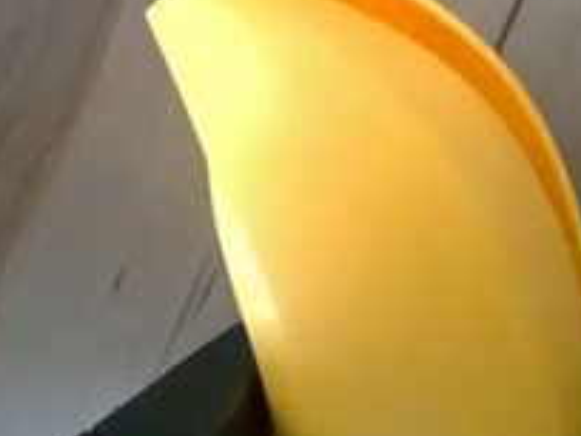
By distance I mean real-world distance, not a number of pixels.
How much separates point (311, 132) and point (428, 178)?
0.011 metres

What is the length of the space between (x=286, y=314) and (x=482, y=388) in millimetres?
18

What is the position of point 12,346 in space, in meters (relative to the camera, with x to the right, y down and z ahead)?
(-0.032, 0.015, 0.110)

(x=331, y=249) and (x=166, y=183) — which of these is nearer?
(x=331, y=249)

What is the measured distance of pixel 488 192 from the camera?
3.10 inches

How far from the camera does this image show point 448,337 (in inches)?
3.11

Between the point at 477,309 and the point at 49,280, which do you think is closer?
the point at 477,309

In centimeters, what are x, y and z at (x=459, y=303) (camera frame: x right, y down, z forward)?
(1.5, 0.7, 7.8)

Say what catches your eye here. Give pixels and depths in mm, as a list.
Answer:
- yellow banana [408, 309]: 79 mm

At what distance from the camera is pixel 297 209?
0.079m

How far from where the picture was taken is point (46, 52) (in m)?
0.100

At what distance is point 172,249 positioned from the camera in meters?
0.106

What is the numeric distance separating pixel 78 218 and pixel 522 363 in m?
0.052

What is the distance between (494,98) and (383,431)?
0.106 feet

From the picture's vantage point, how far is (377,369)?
0.262ft

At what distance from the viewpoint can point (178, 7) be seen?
82 mm

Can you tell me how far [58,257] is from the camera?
0.107 m
